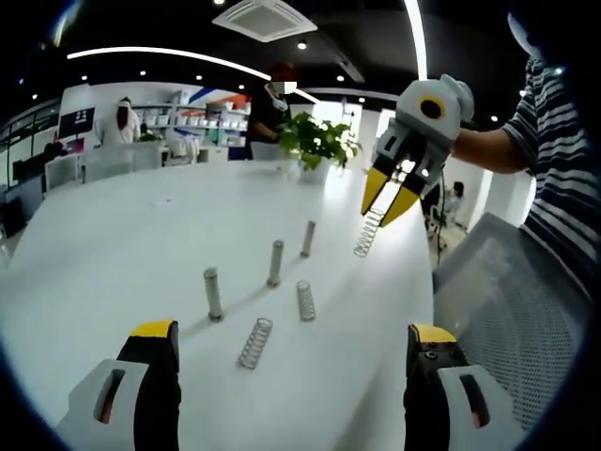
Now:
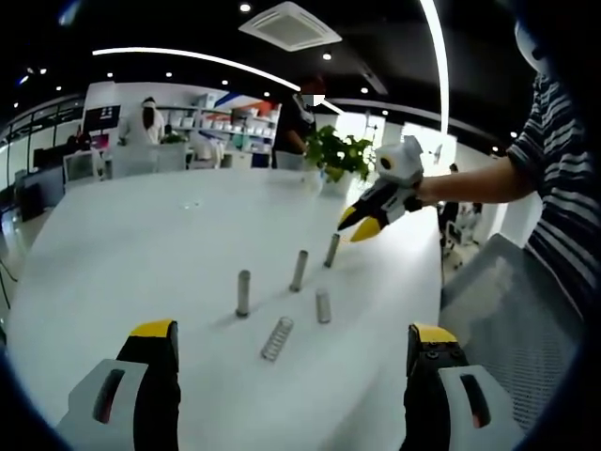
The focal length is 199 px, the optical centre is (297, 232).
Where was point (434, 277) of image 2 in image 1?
[423, 262]
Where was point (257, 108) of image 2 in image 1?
[232, 101]
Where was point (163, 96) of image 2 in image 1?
[138, 95]
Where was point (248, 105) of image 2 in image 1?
[223, 99]
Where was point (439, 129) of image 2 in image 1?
hidden
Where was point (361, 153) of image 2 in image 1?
[338, 139]
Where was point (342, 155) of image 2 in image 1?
[318, 141]
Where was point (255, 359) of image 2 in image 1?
[232, 368]
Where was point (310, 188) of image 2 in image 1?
[286, 177]
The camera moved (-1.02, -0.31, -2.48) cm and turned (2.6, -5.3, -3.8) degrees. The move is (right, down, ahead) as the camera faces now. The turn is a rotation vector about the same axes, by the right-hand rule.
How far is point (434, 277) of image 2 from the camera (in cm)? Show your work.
Match in image 1: (423, 262)
Lens distortion: too large to triangulate
Estimated depth ~ 34.9 cm
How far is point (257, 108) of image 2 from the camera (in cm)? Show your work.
Match in image 1: (232, 101)
Lens distortion: too large to triangulate
Estimated depth ~ 442.7 cm
